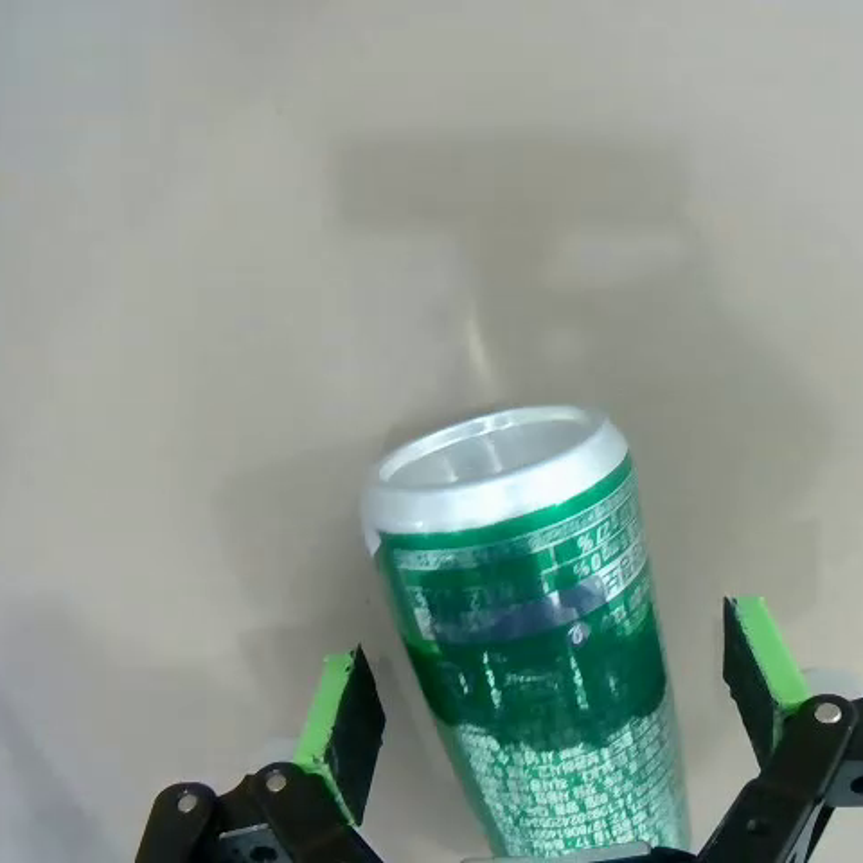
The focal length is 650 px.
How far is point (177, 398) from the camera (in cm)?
14.3
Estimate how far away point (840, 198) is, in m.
0.147
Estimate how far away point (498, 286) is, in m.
0.145
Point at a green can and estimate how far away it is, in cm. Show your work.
Location: (533, 630)
Endpoints: (409, 659), (657, 618)
Size in the image = √((657 − 409)² + (659 − 618)²) = 251 px
Actual size ≈ 4.8 cm
Distance from the camera = focal length × actual size / size in the image = 650 × 4.8 / 251 = 12.4 cm
